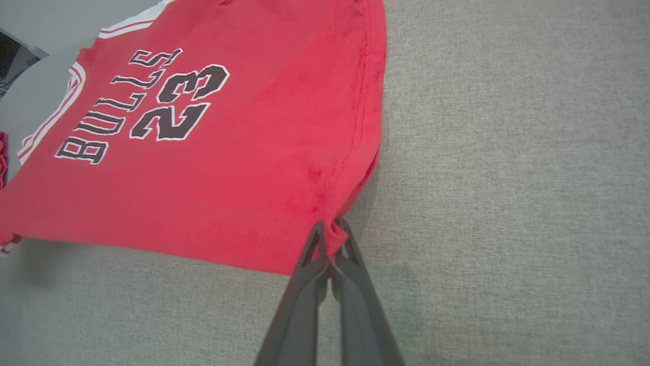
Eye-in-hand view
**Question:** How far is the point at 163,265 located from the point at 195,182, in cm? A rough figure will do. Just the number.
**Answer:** 7

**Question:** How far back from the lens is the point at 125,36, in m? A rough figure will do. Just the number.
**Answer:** 0.30

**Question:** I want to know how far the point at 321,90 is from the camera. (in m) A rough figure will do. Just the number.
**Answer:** 0.18

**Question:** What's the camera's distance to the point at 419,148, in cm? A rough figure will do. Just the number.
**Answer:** 16

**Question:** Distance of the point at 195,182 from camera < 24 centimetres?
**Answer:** yes

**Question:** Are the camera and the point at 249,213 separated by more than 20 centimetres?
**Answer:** no

